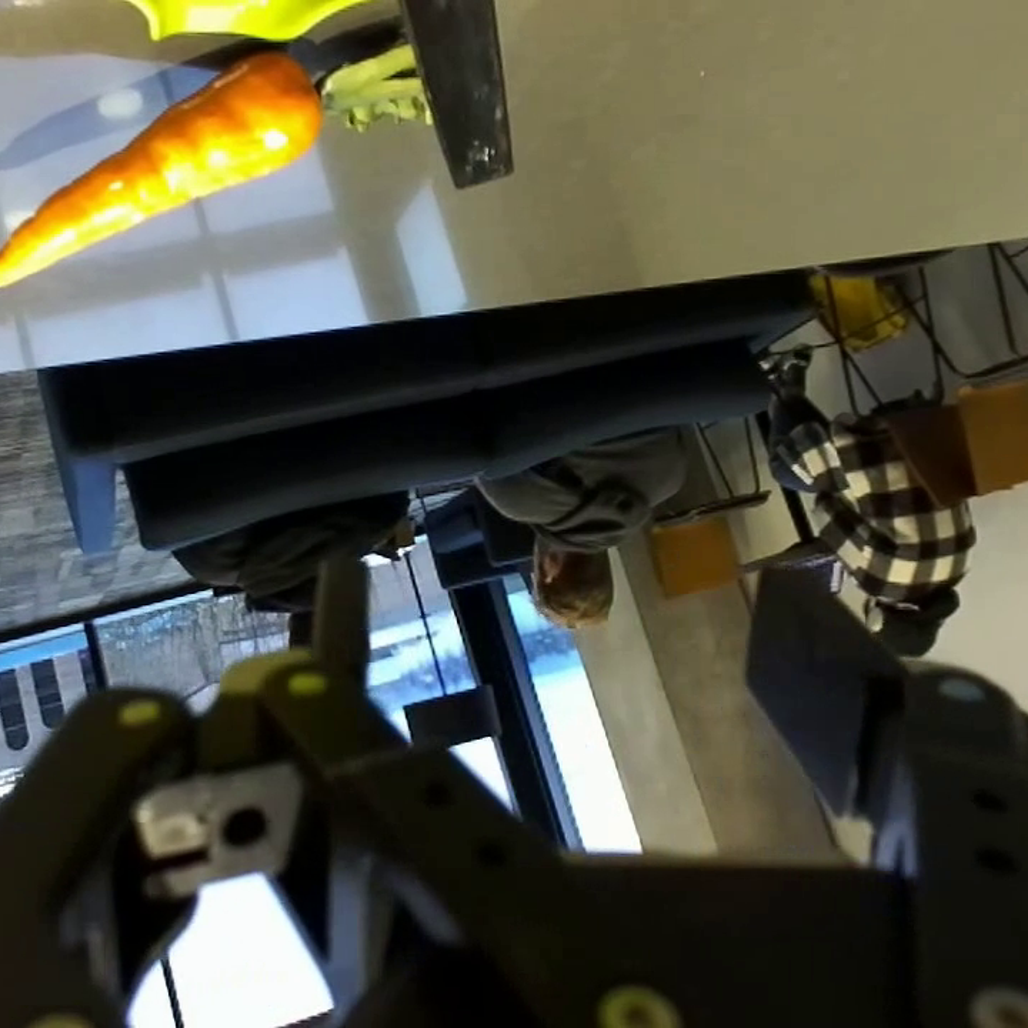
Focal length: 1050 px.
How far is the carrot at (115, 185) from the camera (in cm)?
38.7
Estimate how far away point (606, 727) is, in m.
5.19
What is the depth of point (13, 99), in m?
0.38
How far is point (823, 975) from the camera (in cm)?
8.3
